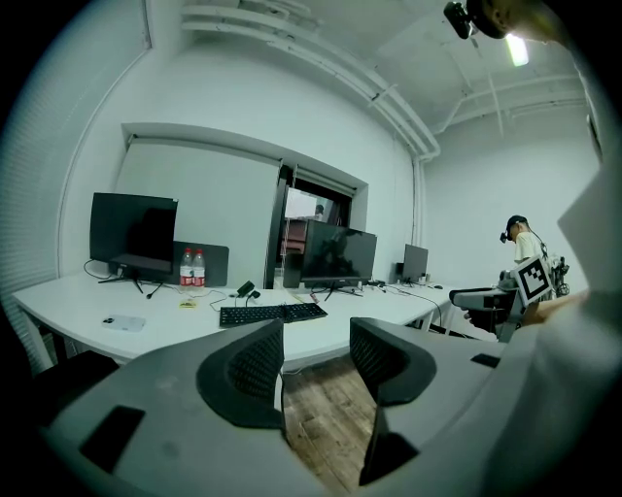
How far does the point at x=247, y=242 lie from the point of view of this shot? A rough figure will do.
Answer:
around 1.0 metres
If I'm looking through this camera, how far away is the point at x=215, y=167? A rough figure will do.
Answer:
around 0.8 metres
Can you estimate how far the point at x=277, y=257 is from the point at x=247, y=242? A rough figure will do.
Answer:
around 0.3 metres
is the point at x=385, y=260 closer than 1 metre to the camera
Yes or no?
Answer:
no
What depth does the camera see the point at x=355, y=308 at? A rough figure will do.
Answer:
around 0.7 metres
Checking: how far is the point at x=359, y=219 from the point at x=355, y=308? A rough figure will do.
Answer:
around 0.9 metres
